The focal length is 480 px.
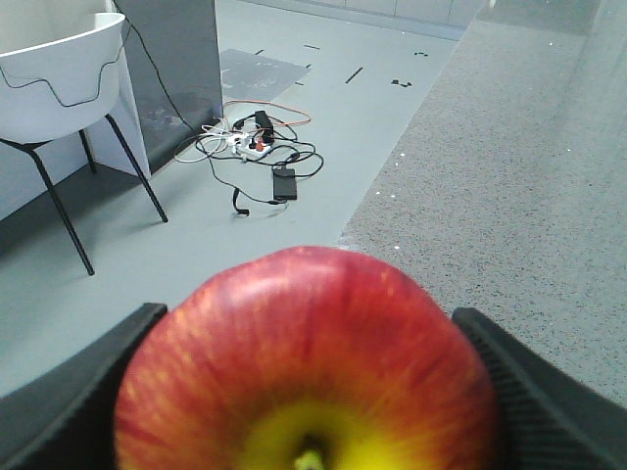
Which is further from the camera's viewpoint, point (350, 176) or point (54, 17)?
point (350, 176)

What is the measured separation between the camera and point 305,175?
2.226 m

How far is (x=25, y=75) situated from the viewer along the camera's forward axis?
4.317ft

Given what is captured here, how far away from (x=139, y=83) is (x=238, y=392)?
2.074 meters

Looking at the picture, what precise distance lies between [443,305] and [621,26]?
1.247 m

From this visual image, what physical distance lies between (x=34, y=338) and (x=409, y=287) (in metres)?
1.703

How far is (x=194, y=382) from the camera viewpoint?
85 millimetres

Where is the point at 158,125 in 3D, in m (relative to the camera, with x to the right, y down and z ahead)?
(-0.684, -0.419, 2.162)

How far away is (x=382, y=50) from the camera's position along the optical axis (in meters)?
3.436

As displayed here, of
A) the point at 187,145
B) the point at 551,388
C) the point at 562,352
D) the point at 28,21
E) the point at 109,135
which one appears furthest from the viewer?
the point at 187,145

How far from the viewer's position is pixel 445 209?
691 mm

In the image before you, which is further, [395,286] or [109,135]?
[109,135]

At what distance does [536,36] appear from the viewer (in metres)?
1.265

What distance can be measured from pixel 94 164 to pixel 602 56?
77.81 inches

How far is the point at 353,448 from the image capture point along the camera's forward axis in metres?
0.085

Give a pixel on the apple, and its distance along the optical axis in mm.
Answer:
(305, 363), 85 mm

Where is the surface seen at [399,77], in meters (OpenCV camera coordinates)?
(0.558, -0.909, 3.098)

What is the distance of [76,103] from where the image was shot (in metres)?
1.486
